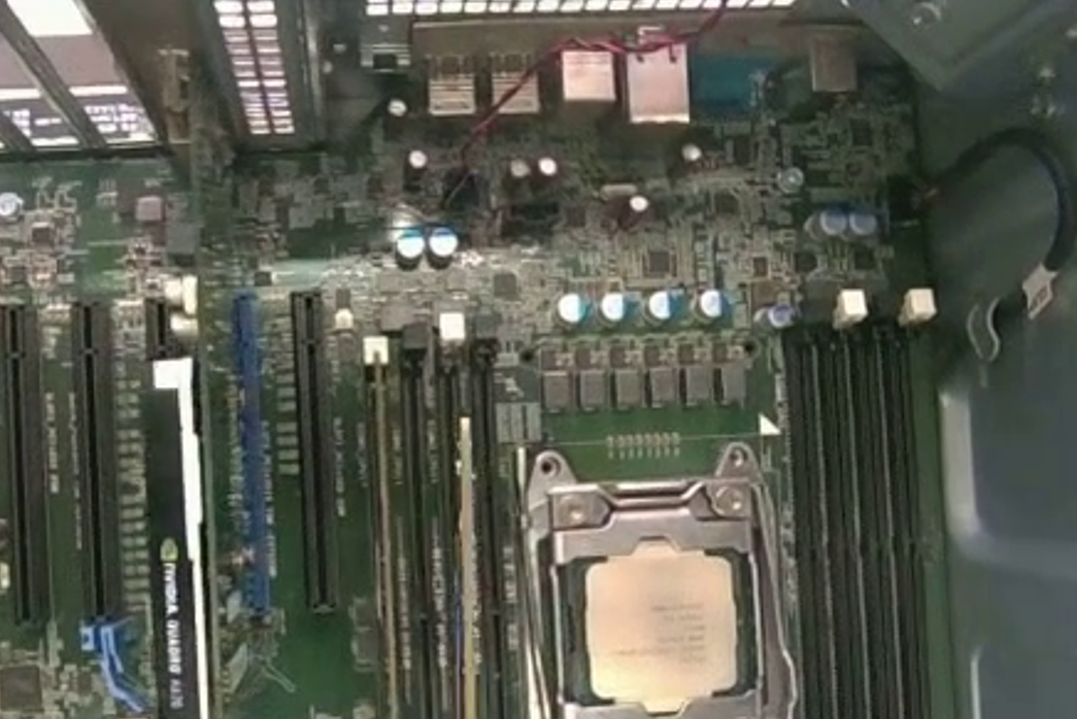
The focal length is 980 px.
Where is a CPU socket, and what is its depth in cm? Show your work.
Position in the image: (648, 623)
Endpoints: (522, 631), (780, 612)
Apparent span = √((780 - 522)² + (631 - 612)²) = 259 px
Physical span ≈ 7.6 cm
Distance from the camera = focal length · physical span / apparent span = 980 · 7.6 / 259 = 28.8 cm
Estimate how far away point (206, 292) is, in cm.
21.2
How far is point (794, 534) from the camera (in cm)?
29.0
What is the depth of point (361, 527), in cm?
28.2
